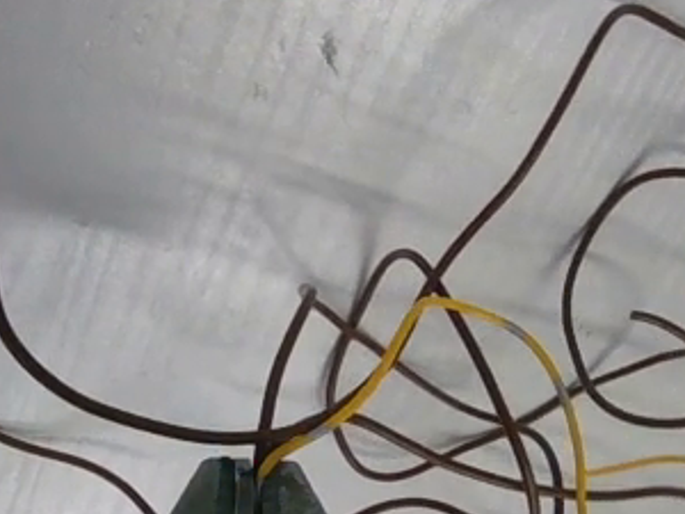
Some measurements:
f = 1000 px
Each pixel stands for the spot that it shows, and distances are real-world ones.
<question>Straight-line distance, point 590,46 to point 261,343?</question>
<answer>Around 0.085 m.</answer>
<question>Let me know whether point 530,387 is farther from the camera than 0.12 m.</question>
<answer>Yes.</answer>
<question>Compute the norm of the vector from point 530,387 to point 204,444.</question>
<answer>Roughly 0.076 m in a straight line.</answer>
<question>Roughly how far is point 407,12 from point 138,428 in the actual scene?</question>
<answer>Best guess: 0.098 m.</answer>
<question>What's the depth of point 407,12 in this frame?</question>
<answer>Around 0.181 m.</answer>
